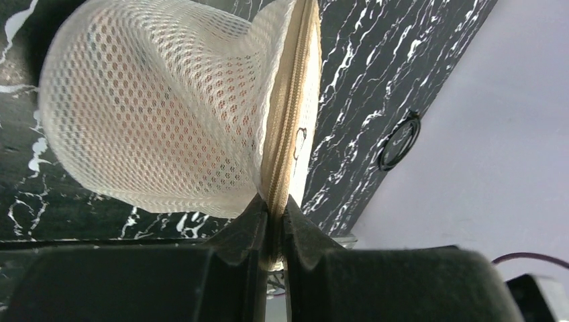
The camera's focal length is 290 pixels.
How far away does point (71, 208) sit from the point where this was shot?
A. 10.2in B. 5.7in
A
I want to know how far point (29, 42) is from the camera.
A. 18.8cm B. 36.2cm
A
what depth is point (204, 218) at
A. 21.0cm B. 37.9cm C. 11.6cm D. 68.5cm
B
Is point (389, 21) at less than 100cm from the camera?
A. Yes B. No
A
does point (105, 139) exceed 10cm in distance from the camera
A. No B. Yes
B
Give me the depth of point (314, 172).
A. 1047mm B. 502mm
B
